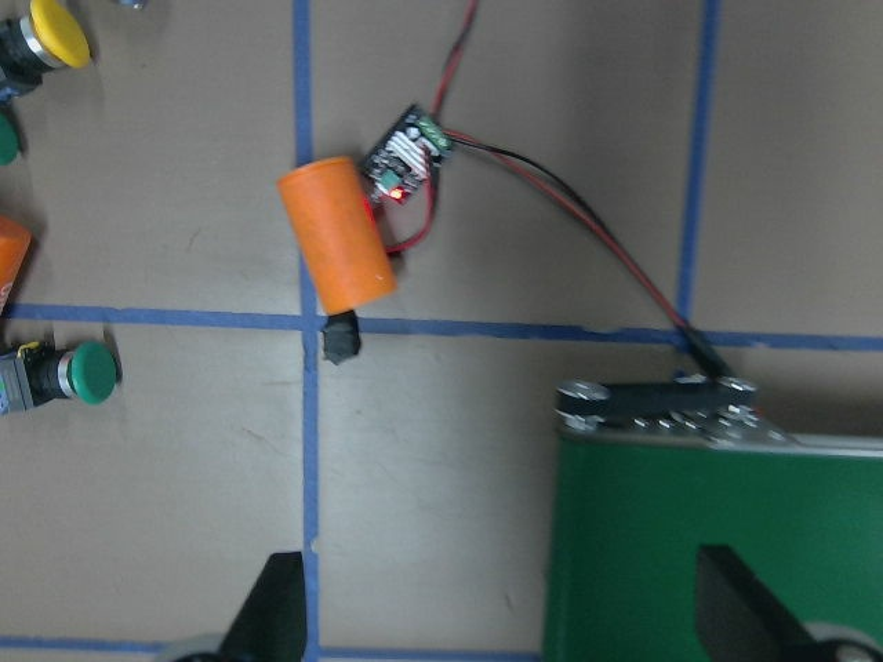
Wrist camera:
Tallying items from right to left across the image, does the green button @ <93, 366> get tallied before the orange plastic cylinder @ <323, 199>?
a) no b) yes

a)

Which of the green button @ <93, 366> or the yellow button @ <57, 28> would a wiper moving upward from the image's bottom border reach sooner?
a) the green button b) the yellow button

a)

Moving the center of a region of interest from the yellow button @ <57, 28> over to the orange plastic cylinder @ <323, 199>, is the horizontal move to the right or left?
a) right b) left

a)

